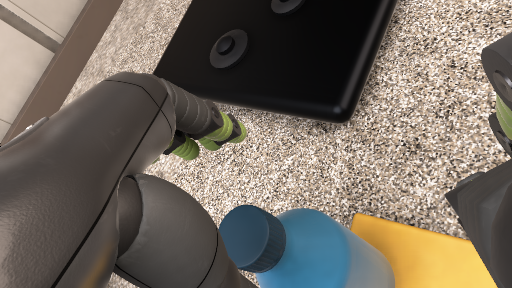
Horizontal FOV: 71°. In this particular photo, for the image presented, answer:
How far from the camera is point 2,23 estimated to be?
881 mm

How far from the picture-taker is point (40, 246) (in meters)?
0.069

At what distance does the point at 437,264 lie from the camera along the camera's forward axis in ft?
1.023

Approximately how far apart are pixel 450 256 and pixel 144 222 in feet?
0.989

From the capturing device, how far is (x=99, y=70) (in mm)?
843

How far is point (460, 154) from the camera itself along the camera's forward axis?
34.8 centimetres

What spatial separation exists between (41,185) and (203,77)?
1.636 feet

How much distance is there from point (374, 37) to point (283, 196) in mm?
218

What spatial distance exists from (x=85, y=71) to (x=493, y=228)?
0.979m

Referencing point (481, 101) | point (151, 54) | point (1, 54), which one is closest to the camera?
point (481, 101)

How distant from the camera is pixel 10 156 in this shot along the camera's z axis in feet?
0.265

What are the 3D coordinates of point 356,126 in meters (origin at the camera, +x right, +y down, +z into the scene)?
(0.118, -0.021, 0.421)

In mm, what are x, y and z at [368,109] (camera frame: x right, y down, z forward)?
(132, -41, 422)

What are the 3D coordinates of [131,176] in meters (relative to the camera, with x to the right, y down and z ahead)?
(-0.036, 0.009, 0.104)

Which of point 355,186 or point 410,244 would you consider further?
point 355,186

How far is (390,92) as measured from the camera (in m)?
0.416

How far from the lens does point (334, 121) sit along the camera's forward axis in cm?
41.6

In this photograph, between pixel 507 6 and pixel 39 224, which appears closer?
pixel 39 224

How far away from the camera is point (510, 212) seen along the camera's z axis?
2.2 centimetres

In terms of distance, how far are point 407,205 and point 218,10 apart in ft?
1.456

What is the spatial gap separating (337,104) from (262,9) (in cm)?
23.1

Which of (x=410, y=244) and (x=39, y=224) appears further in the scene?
(x=410, y=244)

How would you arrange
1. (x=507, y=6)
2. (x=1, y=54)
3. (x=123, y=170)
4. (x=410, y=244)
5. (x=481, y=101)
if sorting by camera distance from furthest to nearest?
(x=1, y=54) > (x=507, y=6) > (x=481, y=101) > (x=410, y=244) > (x=123, y=170)
